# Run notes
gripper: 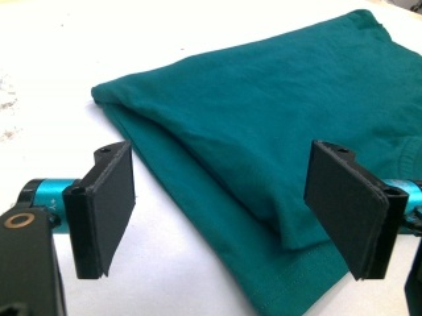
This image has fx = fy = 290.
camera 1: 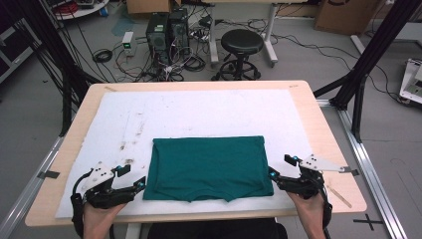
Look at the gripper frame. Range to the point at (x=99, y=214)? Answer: 2.9 inches
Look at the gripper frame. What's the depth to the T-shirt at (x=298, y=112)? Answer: 9.5 inches
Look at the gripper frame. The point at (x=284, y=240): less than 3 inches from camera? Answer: nope
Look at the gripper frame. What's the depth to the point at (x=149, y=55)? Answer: 11.9 inches
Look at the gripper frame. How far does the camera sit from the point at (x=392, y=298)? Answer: 6.0 inches
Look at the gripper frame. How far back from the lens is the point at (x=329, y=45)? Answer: 13.3 inches
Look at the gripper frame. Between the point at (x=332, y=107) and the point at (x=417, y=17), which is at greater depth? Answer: the point at (x=417, y=17)
